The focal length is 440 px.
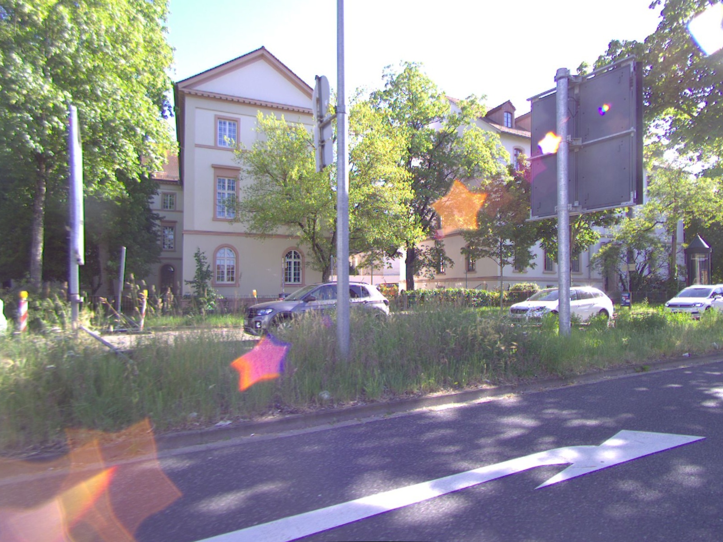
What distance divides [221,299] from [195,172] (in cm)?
731

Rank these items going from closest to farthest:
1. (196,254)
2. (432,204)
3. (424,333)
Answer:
1. (424,333)
2. (196,254)
3. (432,204)

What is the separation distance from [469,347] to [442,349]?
45cm

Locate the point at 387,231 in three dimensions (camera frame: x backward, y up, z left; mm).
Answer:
(-24953, 2140, -1450)

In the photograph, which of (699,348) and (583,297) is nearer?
(699,348)

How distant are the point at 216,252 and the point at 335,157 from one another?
24.5 meters

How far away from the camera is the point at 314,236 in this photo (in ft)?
83.1

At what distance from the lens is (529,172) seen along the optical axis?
33.2ft

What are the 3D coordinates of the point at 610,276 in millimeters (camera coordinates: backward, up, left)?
(-41314, -508, -23720)

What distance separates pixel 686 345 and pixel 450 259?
26.9 metres

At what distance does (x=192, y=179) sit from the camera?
26563 mm

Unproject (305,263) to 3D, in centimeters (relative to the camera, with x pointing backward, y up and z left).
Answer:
(-2880, 48, 359)

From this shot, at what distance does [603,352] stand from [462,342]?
2.73 metres

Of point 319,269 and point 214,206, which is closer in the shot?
point 214,206

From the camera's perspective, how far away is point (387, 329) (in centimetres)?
661

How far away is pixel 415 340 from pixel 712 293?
830 inches

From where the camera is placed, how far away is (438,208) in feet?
129

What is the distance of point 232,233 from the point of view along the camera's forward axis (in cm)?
2720

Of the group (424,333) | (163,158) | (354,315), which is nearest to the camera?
(424,333)

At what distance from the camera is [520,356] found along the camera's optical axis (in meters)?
6.53

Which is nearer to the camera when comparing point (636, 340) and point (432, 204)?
point (636, 340)

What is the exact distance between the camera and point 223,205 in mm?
27313

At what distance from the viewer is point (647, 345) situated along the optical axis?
26.7 feet
